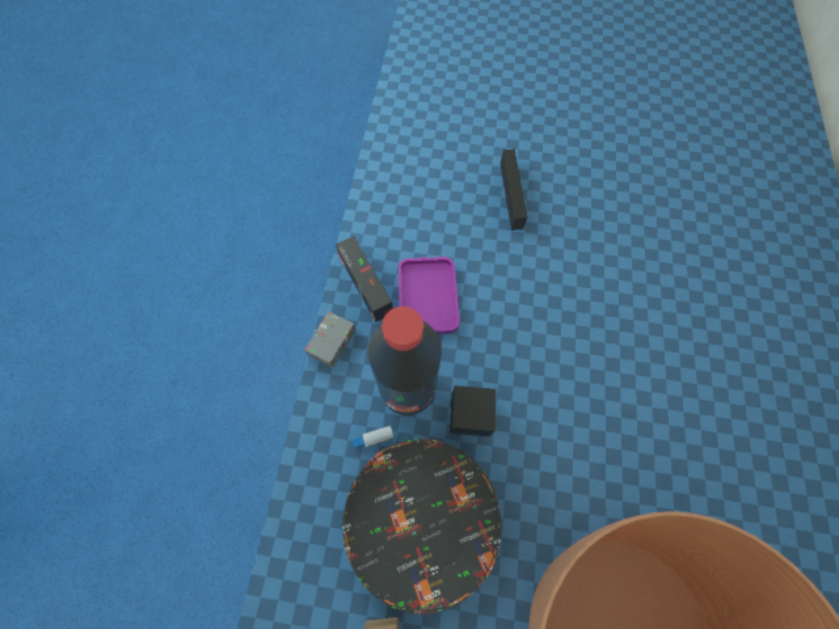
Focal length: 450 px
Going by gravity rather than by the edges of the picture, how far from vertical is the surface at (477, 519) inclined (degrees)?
70°.
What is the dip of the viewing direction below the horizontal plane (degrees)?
67°.
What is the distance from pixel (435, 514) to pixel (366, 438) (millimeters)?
103 mm.
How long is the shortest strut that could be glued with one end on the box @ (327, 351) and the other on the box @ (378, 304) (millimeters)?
23 mm.
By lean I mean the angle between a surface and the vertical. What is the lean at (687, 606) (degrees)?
90°.
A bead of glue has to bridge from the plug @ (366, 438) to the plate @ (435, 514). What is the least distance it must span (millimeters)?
12 mm.
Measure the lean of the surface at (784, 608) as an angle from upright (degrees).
10°.
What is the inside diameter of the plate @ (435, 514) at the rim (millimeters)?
150 mm.
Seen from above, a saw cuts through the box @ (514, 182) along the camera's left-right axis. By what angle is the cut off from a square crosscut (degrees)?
4°.
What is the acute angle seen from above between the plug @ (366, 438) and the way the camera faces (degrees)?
72°.
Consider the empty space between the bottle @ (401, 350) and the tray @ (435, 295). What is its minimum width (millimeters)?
30 mm.
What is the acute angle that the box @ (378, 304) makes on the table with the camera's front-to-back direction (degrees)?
30°.
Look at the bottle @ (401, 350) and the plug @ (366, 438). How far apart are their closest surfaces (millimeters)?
16 mm.
